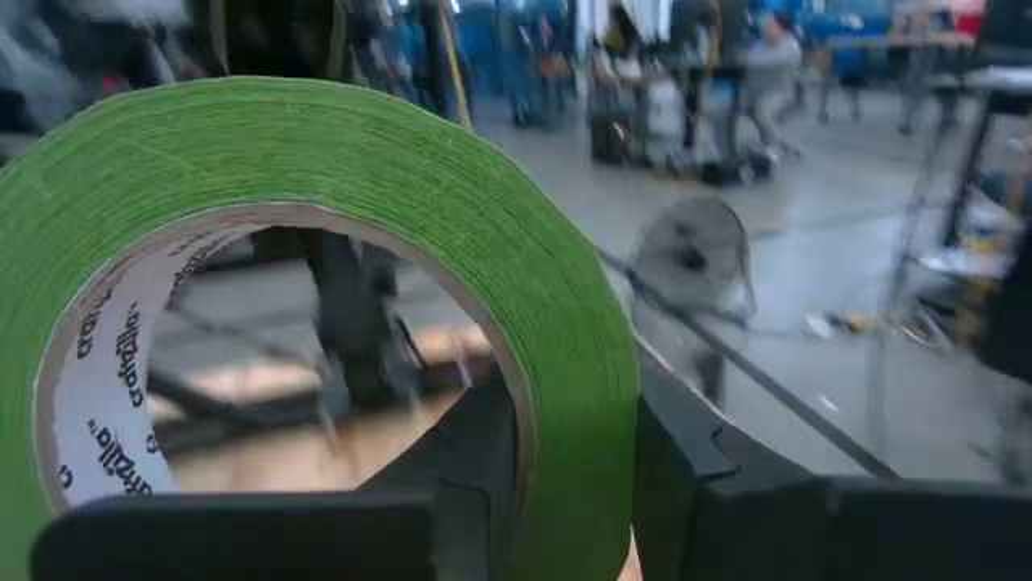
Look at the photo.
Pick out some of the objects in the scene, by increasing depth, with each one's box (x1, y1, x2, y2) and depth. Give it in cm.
1. wooden table: [171, 328, 642, 581], 60.4 cm
2. gray round fan: [630, 199, 756, 391], 235.1 cm
3. wooden table: [811, 32, 976, 123], 585.8 cm

